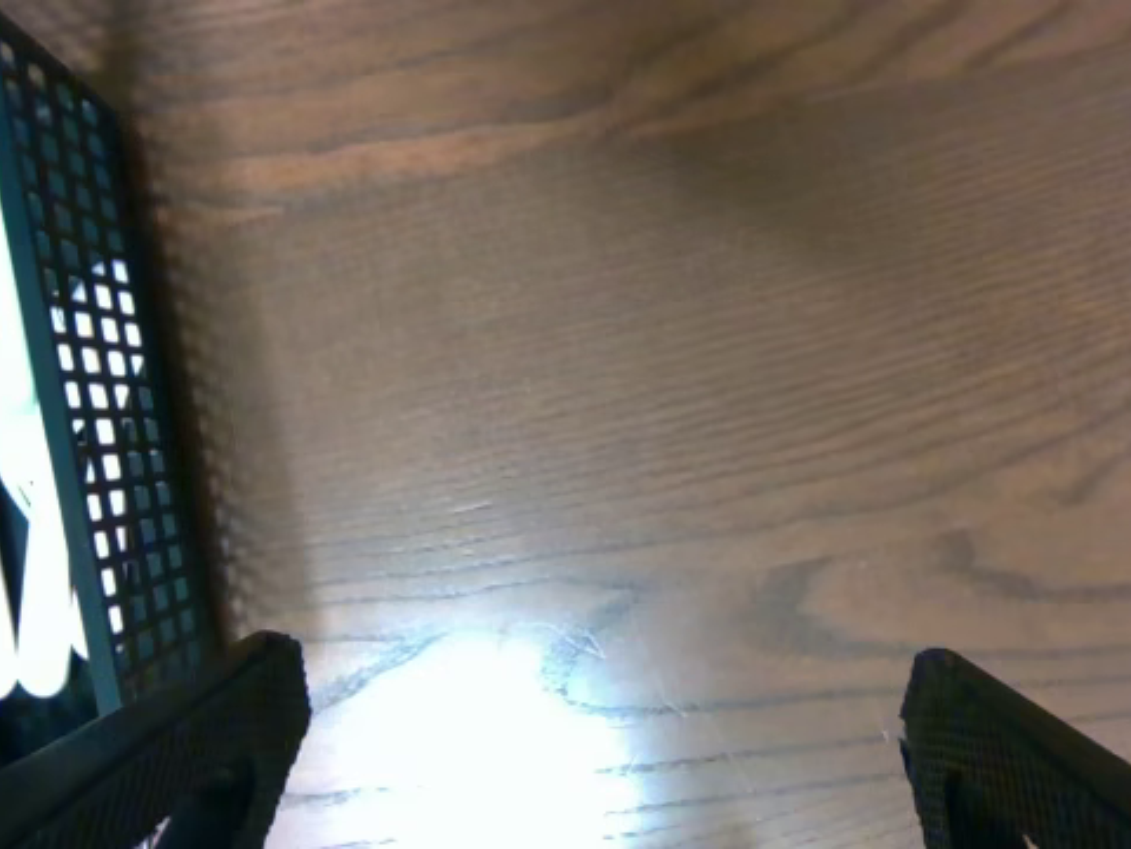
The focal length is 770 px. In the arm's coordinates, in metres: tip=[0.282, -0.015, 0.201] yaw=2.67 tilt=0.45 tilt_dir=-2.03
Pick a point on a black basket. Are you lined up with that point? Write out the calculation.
Black basket: at (83, 298)
Where the gripper would land: (603, 521)
Gap right in the image ≈ -0.176 m
Gap up in the image ≈ 0.080 m
Image right, in the arm's axes = (cos(yaw), sin(yaw)) = (cos(2.67), sin(2.67)) = (-0.891, 0.454)
Image up, in the arm's axes = (-sin(yaw), cos(yaw)) = (-0.454, -0.891)
Move = gap right × image right + gap up × image up = -0.176 × (-0.891, 0.454) + 0.080 × (-0.454, -0.891) = (0.120, -0.151) m
New position = tip + move = (0.282, -0.015) + (0.120, -0.151) = (0.402, -0.166) m
Length of the move = √(0.120² + (-0.151)²) = 0.193 m
Lined up (within 0.02 m)? 0.193 ≥ 0.02, so no
